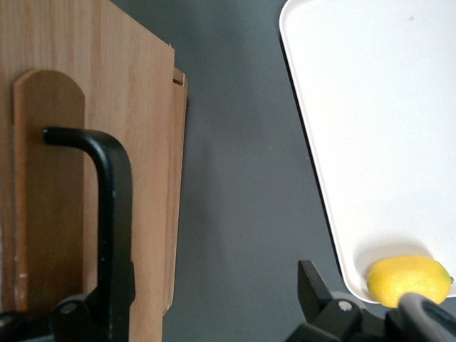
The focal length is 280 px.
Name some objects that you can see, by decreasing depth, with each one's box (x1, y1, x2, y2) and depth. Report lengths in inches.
white tray: [280, 0, 456, 303]; 12.3 in
yellow lemon: [367, 255, 453, 307]; 11.6 in

